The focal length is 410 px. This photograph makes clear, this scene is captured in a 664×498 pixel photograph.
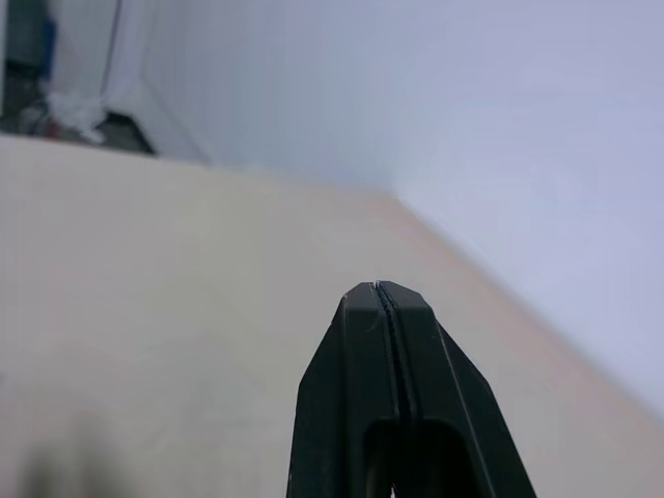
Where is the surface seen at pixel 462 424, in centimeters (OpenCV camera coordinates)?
(2.0, 2.6, 5.9)

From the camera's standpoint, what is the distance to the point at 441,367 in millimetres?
66

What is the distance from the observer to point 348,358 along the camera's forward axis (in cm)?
6.7

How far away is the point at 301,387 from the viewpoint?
0.224 ft

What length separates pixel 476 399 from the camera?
6.4cm

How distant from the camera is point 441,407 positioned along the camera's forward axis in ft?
0.199

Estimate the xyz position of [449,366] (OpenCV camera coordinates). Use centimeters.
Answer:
(2.0, 1.9, 6.7)

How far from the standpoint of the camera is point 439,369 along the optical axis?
0.066 m

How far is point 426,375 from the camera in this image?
6.5cm

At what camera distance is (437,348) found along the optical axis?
0.228ft

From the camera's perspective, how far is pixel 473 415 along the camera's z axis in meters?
0.062

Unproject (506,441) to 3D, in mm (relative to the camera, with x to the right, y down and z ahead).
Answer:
(26, 28, 60)
